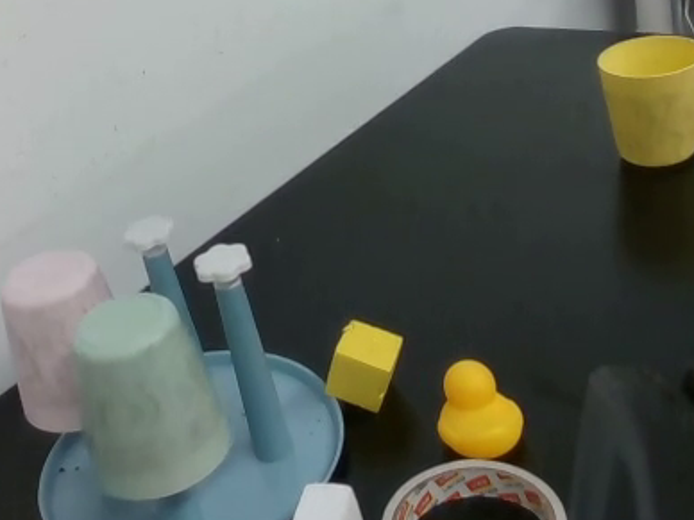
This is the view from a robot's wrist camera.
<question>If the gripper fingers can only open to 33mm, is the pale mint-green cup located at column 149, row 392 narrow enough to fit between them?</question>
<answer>No</answer>
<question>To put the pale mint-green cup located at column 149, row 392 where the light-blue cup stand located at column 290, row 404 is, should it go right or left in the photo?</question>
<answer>right</answer>
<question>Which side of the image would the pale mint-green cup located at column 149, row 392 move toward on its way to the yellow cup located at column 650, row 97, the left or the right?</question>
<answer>right</answer>
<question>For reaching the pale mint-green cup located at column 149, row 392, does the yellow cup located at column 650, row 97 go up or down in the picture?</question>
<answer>down</answer>
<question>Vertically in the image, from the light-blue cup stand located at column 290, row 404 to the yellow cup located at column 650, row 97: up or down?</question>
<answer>up</answer>
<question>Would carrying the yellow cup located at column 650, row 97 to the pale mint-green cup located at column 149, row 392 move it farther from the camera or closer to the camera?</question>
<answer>closer</answer>
